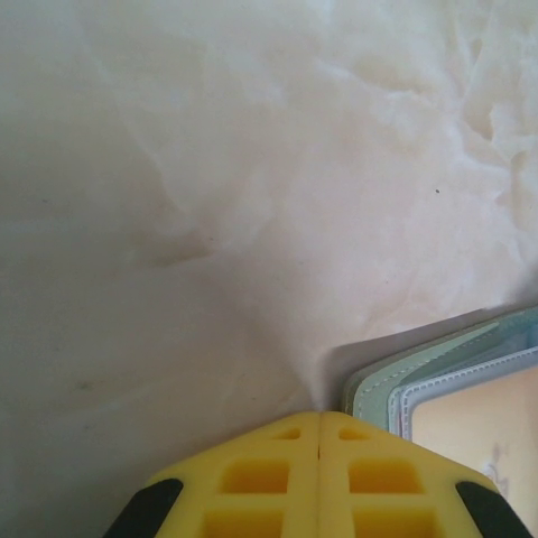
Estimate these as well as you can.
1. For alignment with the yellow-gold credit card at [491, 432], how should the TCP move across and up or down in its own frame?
right: 5.1 centimetres, down: 2.8 centimetres
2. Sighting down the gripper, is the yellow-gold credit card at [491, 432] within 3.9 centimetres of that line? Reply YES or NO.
NO
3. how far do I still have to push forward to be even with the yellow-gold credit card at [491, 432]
approx. 2.7 centimetres
